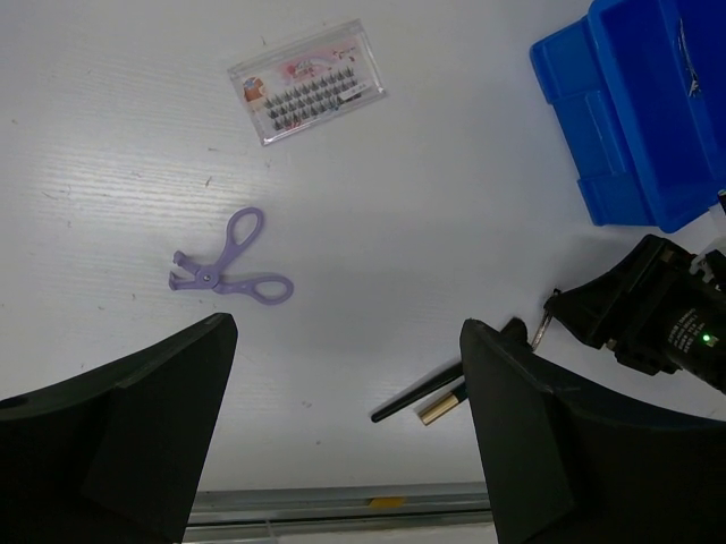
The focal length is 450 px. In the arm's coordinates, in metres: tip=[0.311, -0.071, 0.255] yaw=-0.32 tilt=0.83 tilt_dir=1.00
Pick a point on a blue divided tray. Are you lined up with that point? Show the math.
Blue divided tray: pixel (631, 130)
Going straight down, the gripper lands at: (284, 270)
Offset right in the picture ≈ 0.268 m
Offset up in the picture ≈ 0.116 m
Picture right, in the arm's axes = (cos(yaw), sin(yaw)) = (cos(-0.32), sin(-0.32)) = (0.949, -0.315)
Picture up, in the arm's axes = (-sin(yaw), cos(yaw)) = (0.315, 0.949)
Move = offset right * picture right + offset up * picture up = 0.268 * (0.949, -0.315) + 0.116 * (0.315, 0.949) = (0.291, 0.026) m
Target = tip + move = (0.311, -0.071) + (0.291, 0.026) = (0.602, -0.045) m
Length of the move = sqrt(0.291^2 + 0.026^2) = 0.292 m
Lined up (within 0.02 m)? 0.292 >= 0.02, so no
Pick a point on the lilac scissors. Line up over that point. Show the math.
Lilac scissors: pixel (208, 277)
Going straight down, the gripper lands at: (284, 270)
Offset right in the picture ≈ -0.063 m
Offset up in the picture ≈ -0.004 m
Picture right, in the arm's axes = (cos(yaw), sin(yaw)) = (cos(-0.32), sin(-0.32)) = (0.949, -0.315)
Picture up, in the arm's axes = (-sin(yaw), cos(yaw)) = (0.315, 0.949)
Move = offset right * picture right + offset up * picture up = -0.063 * (0.949, -0.315) + (-0.004) * (0.315, 0.949) = (-0.061, 0.016) m
Target = tip + move = (0.311, -0.071) + (-0.061, 0.016) = (0.250, -0.055) m
Length of the move = sqrt((-0.061)^2 + 0.016^2) = 0.063 m
Already lined up (within 0.02 m)? 0.063 >= 0.02, so no
